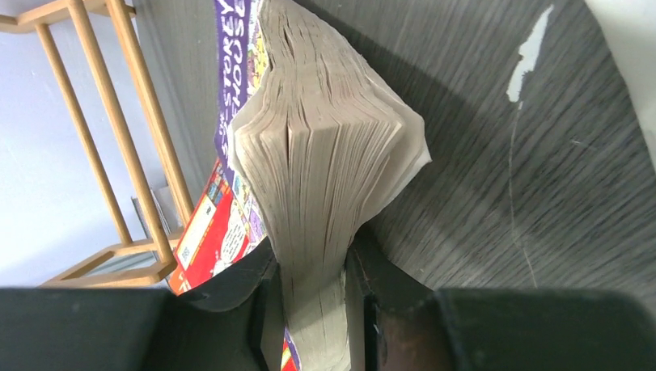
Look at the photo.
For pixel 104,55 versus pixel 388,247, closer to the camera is pixel 388,247.
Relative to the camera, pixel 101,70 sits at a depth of 36.4 centimeters.
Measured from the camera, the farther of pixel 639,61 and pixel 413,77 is pixel 413,77.
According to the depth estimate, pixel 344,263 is 11.6 centimeters from the camera.
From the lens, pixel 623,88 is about 9.6 centimeters away.
